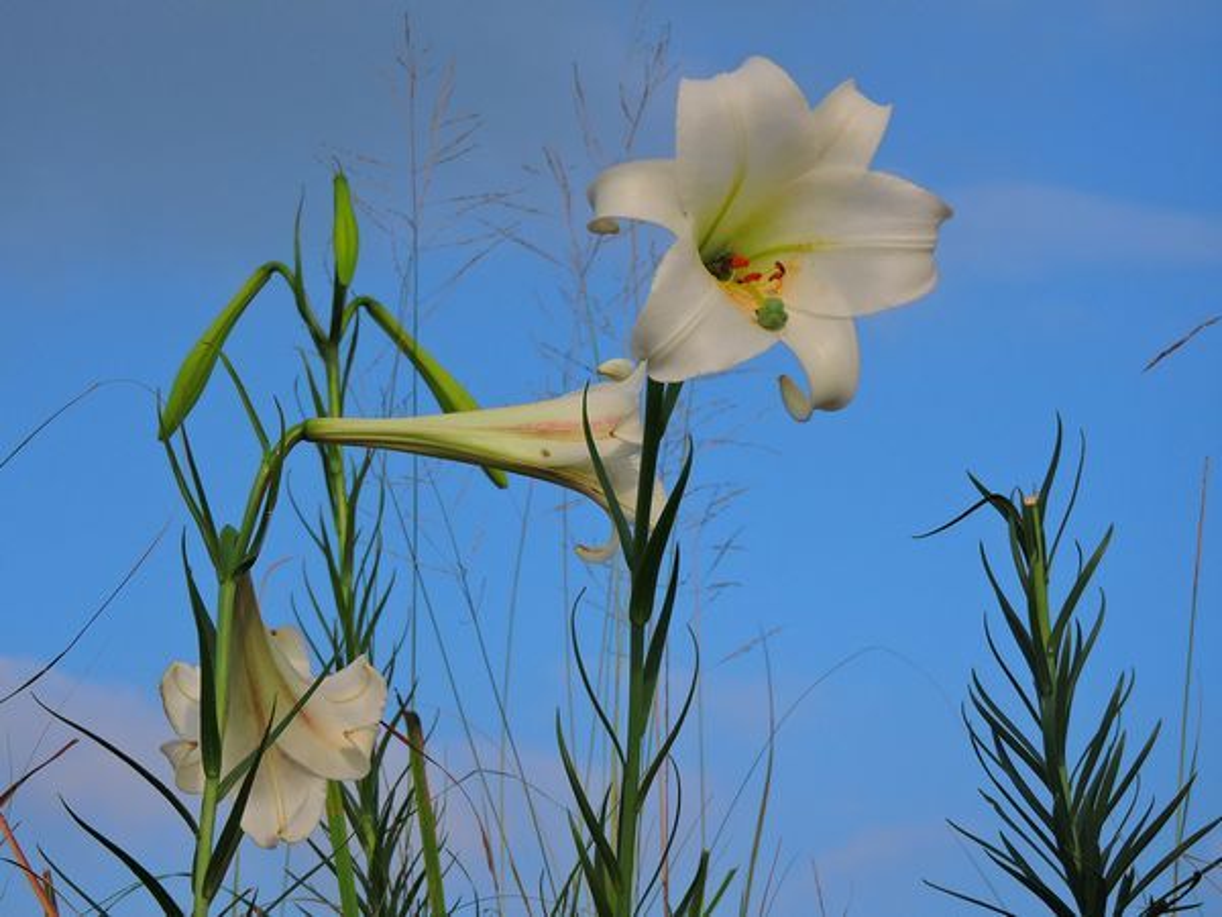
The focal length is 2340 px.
What is the depth value of the lily petal located at (854, 237) (centimetres)? -> 69.1 centimetres
What is the depth value of the green flower bud located at (345, 231) (centimetres)? -> 99.0 centimetres
What is the depth value of the spot at pixel (768, 221) (centimetres)? -> 69.8 centimetres
What is the depth value of the spot at pixel (862, 263) (centimetres)? -> 68.8 centimetres
